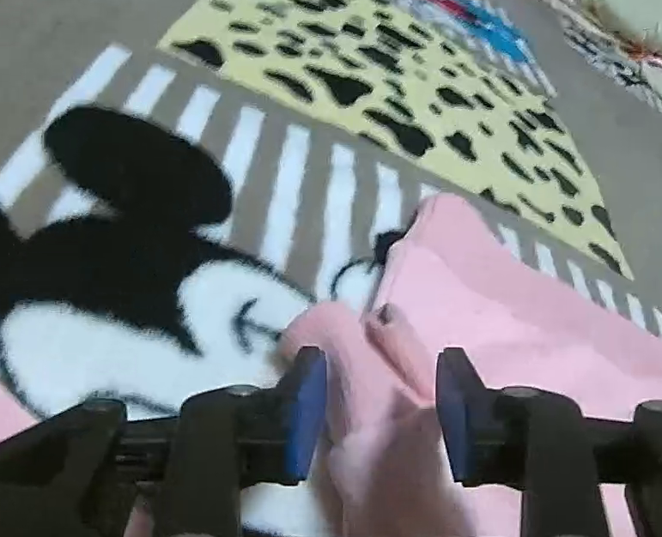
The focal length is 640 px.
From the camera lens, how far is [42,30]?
0.869 ft

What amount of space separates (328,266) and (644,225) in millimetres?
315

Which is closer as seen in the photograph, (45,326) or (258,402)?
(258,402)

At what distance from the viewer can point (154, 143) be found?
0.245 metres

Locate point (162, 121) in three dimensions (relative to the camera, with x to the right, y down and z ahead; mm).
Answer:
(-71, -61, 258)

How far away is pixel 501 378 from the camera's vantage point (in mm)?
223

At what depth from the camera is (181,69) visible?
295 millimetres

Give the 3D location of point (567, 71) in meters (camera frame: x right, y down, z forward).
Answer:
(0.281, -0.233, 0.702)

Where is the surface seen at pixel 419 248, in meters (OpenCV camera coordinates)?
(0.035, -0.008, 0.251)

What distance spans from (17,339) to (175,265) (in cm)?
6.2

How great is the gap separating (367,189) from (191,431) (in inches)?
8.51

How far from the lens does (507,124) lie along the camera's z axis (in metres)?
0.444

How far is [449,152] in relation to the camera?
362 mm

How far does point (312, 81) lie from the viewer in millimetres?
351

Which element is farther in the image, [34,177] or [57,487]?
[34,177]

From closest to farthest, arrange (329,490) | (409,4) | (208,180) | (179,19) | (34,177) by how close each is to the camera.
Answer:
(329,490), (34,177), (208,180), (179,19), (409,4)

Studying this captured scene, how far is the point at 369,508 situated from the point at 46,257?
0.384 ft

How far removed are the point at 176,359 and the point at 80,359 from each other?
0.028 metres

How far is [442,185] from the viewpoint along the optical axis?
329mm

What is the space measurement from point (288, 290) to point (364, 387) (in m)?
0.055

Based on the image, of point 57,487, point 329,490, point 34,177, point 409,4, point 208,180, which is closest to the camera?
point 57,487

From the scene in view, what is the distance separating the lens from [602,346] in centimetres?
27.6

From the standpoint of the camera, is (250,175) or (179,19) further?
(179,19)
